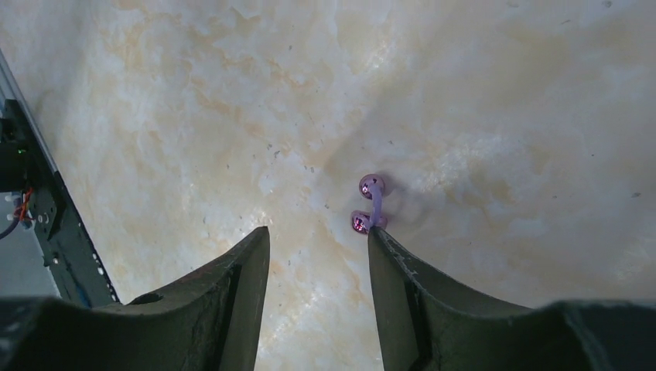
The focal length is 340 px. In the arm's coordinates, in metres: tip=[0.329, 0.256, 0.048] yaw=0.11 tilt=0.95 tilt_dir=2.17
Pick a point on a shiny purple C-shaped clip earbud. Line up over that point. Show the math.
Shiny purple C-shaped clip earbud: pixel (372, 185)
Where the gripper would land: (354, 223)
Error right in the image: about 0.010 m
Error up in the image: about 0.021 m
Image right, in the arm's axes = (cos(yaw), sin(yaw)) = (cos(0.11), sin(0.11)) = (0.994, 0.110)
Image up, in the arm's axes = (-sin(yaw), cos(yaw)) = (-0.110, 0.994)
Move = error right * image right + error up * image up = 0.010 * (0.994, 0.110) + 0.021 * (-0.110, 0.994) = (0.008, 0.022) m
Goal = tip + move = (0.329, 0.256) + (0.008, 0.022) = (0.337, 0.278) m
Distance to move = sqrt(0.008^2 + 0.022^2) = 0.023 m
Already lined up (within 0.02 m)? 0.023 >= 0.02, so no
